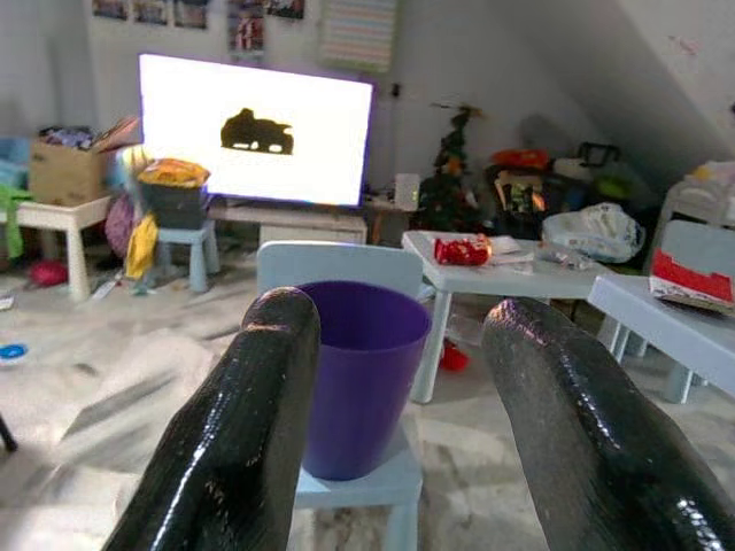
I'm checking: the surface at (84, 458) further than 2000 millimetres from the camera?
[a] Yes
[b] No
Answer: [b]
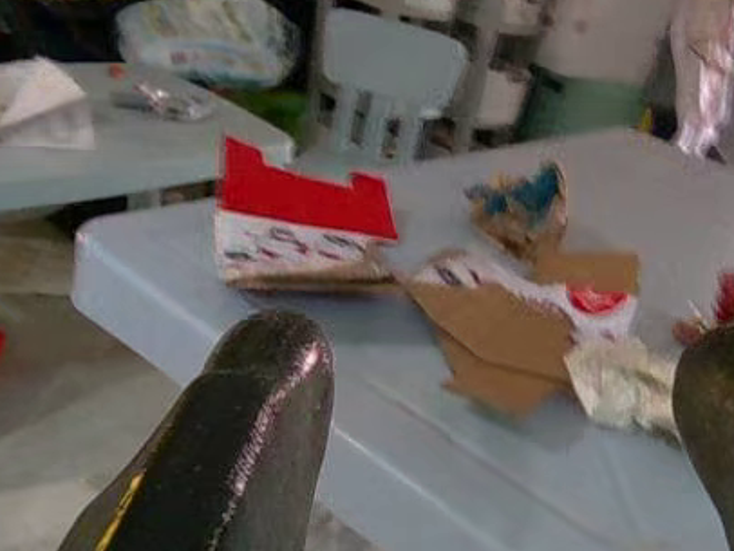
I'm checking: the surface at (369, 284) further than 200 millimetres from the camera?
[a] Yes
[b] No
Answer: [a]
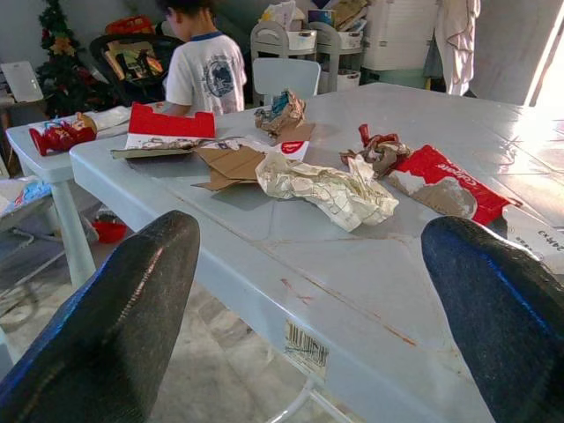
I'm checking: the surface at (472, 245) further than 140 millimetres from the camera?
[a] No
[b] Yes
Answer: [a]
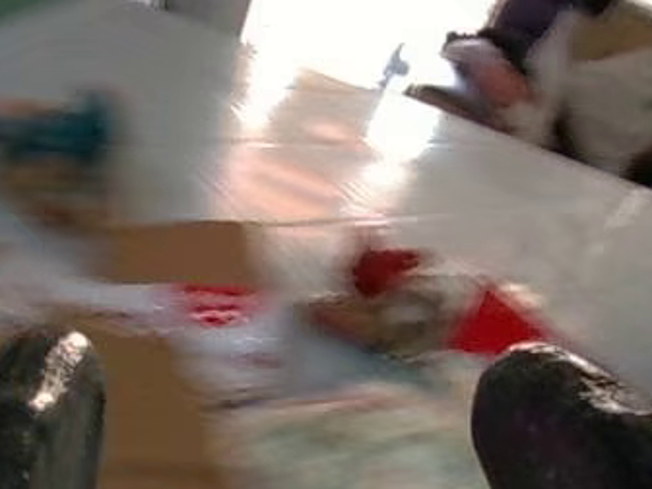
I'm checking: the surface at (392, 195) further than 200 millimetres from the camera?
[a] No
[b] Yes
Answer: [b]
